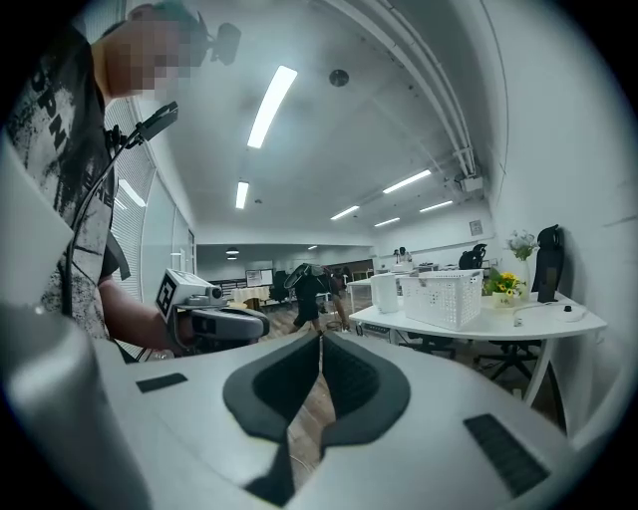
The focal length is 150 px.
> Say which is more distant from the camera: the surface at (211, 207) or the surface at (313, 210). Answer in a sentence.
Between the surface at (211, 207) and the surface at (313, 210), the greater distance from the camera belongs to the surface at (313, 210).
> Say which is more distant from the camera: the surface at (326, 180) or the surface at (363, 225). Answer in a sentence.
Between the surface at (326, 180) and the surface at (363, 225), the greater distance from the camera belongs to the surface at (363, 225).
> Say which is more distant from the camera: the surface at (446, 252) or the surface at (370, 228). Answer in a sentence.
Between the surface at (446, 252) and the surface at (370, 228), the greater distance from the camera belongs to the surface at (370, 228).
> how far away is the surface at (211, 207) from the surface at (326, 180)
I need it in m. Answer in a sentence.
The segment joining the surface at (326, 180) and the surface at (211, 207) has a length of 3.85 meters.
> please estimate depth for the surface at (374, 147)
I need it in m. Answer in a sentence.
The picture puts the surface at (374, 147) at a depth of 2.96 meters.
> Between the surface at (446, 252) and the surface at (370, 228), what's the distance in m? Answer in a sentence.
distance from the surface at (446, 252) to the surface at (370, 228) is roughly 3.60 meters
> Compute the norm of the vector from the surface at (374, 147) to the surface at (363, 225). I need it in m. Answer in a sentence.
The vector from the surface at (374, 147) to the surface at (363, 225) has a length of 4.33 meters.
